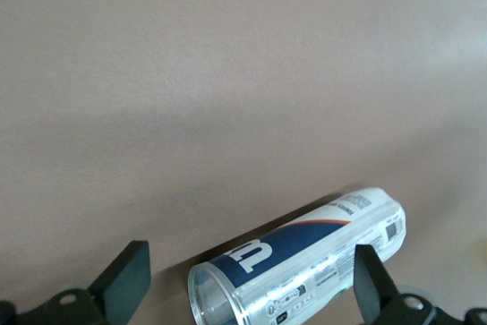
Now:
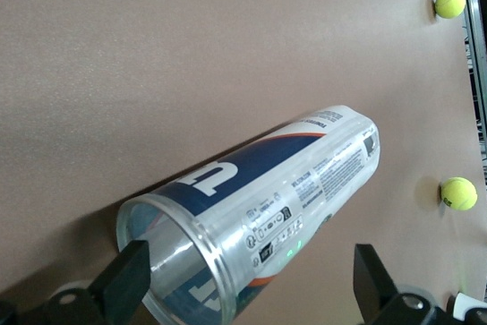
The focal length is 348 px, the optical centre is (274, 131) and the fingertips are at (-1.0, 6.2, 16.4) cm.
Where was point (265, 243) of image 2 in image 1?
[281, 311]
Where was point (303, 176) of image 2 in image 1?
[322, 260]
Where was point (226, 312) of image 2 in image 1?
out of view
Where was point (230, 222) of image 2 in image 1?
[258, 294]
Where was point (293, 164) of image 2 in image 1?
[315, 249]
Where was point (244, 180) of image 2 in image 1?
[275, 261]
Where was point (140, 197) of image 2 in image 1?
[202, 264]
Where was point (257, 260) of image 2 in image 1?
[274, 323]
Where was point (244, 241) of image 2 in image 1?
[266, 309]
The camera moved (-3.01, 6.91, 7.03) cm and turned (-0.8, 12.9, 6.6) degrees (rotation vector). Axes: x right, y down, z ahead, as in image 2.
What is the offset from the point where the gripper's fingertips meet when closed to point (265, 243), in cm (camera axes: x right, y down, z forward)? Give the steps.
Match in image 1: (281, 311)
Lens distortion: small
Without the rotation = (281, 311) rotated by (0.8, -12.9, -6.6) degrees = (223, 310)
Parallax in y = 310 - 243 = 67 px
Pixels from centre = 310 - 131 = 179 px
Depth = (focal length × move down - pixels from centre × move ahead) / parallax = (348 × 6.91 - 179 × 7.03) / 67 = (2404.68 - 1258.37) / 67 = 1146.31 / 67 = 17.1 cm
Right of the camera = (x - centre x) × depth / focal length = (265 - 274) × 17.1 / 348 = -0.4 cm
Down from the camera = (y - centre y) × depth / focal length = (243 - 131) × 17.1 / 348 = 5.5 cm
Offset = (right, down, depth) - fingertips = (-0.4, 5.5, 17.1) - (-1.0, 6.2, 16.4) = (0.6, -0.7, 0.7) cm
Is that point where the fingertips would close? maybe
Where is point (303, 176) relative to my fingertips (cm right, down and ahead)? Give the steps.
Match in image 1: (322, 260)
Lens distortion: small
Without the rotation = (322, 260) rotated by (0.8, -12.9, -6.6) degrees = (257, 251)
Parallax in y = 251 - 176 = 75 px
Pixels from centre = 251 - 131 = 120 px
Depth = (focal length × move down - pixels from centre × move ahead) / parallax = (348 × 6.91 - 120 × 7.03) / 75 = (2404.68 - 843.6) / 75 = 1561.08 / 75 = 20.8 cm
Right of the camera = (x - centre x) × depth / focal length = (303 - 274) × 20.8 / 348 = 1.7 cm
Down from the camera = (y - centre y) × depth / focal length = (176 - 131) × 20.8 / 348 = 2.7 cm
Offset = (right, down, depth) - fingertips = (1.7, 2.7, 20.8) - (-1.0, 6.2, 16.4) = (2.7, -3.5, 4.4) cm
Is that point where the fingertips would close? no
